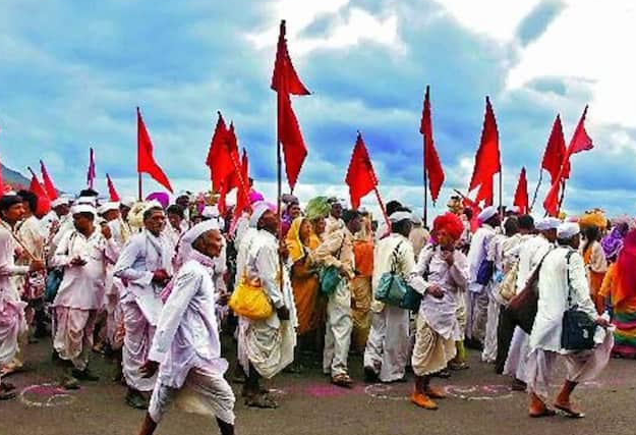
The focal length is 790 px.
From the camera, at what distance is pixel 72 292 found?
27.2 feet

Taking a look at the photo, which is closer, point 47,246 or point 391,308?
point 391,308

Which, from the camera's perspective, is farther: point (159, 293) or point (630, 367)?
point (630, 367)

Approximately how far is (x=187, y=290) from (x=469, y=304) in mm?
6364

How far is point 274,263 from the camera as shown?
7.57 meters

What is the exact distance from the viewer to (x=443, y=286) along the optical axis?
7.96 metres

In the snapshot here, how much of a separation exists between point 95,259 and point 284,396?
2.54 meters

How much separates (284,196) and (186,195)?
84.3 inches

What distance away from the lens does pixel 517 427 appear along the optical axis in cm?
708

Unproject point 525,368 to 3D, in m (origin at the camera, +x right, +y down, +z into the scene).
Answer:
(2.17, 1.57, 8.34)

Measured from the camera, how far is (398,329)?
8.82 meters

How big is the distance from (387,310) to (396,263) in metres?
0.70

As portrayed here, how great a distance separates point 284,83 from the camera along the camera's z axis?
8.41 meters

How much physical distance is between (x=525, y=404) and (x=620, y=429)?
3.49ft

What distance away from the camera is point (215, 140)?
41.2ft

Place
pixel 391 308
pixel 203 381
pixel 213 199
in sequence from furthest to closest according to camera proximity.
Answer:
pixel 213 199 > pixel 391 308 > pixel 203 381

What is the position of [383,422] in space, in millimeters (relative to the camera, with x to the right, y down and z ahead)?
(585, 1839, 7134)

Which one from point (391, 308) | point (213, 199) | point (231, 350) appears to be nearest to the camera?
point (391, 308)

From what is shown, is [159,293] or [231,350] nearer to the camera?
[159,293]

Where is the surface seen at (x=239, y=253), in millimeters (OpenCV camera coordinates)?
(-819, 372, 8237)

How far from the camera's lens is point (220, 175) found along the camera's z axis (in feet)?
41.7

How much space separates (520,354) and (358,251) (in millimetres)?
2308

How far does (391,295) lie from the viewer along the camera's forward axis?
8.31 metres
